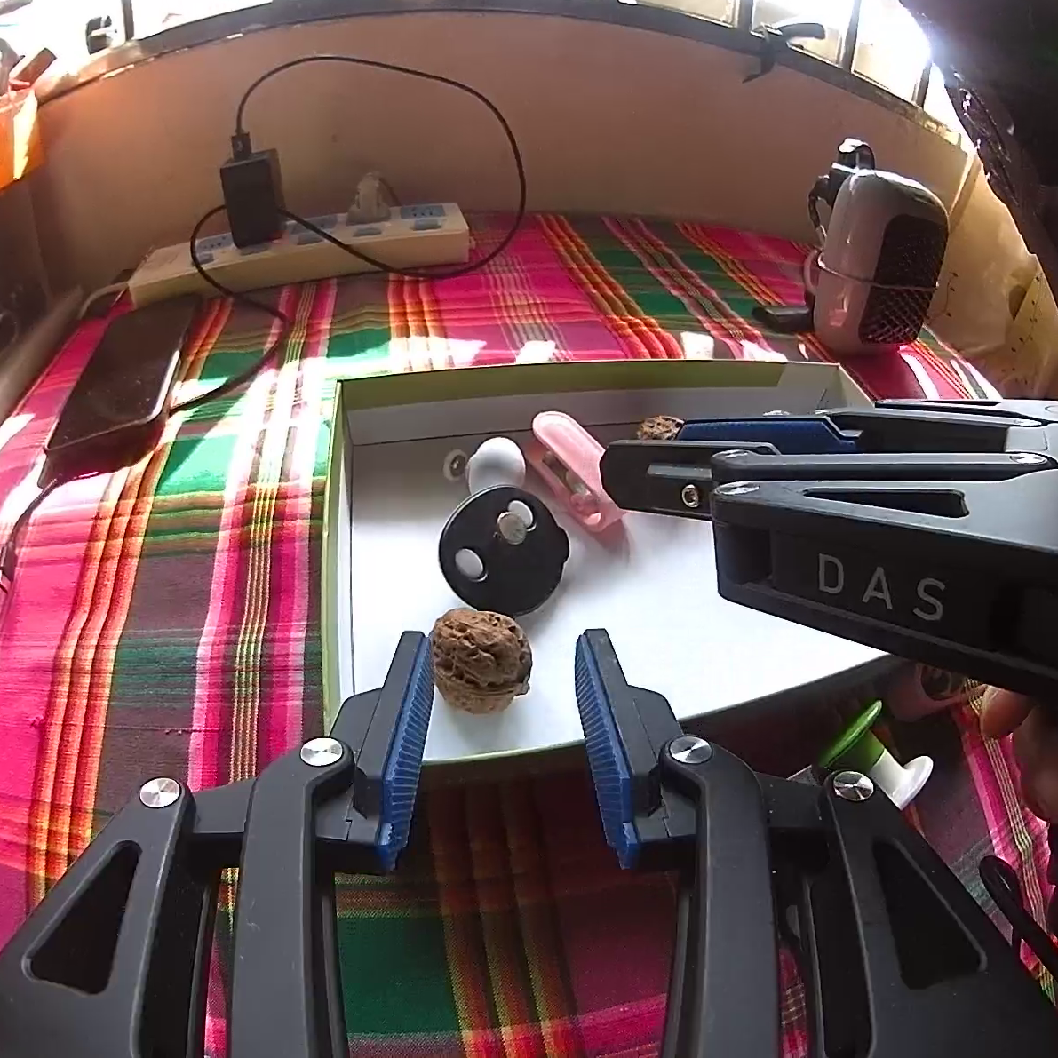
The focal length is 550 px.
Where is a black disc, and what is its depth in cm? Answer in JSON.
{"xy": [503, 548], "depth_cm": 17.0}
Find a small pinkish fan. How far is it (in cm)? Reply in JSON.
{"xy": [876, 268], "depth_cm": 25.7}
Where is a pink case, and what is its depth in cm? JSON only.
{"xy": [574, 473], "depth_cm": 19.1}
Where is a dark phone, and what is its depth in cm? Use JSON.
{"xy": [125, 375], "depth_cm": 24.7}
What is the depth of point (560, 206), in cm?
45.6
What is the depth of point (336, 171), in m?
0.392
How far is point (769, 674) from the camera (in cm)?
16.4
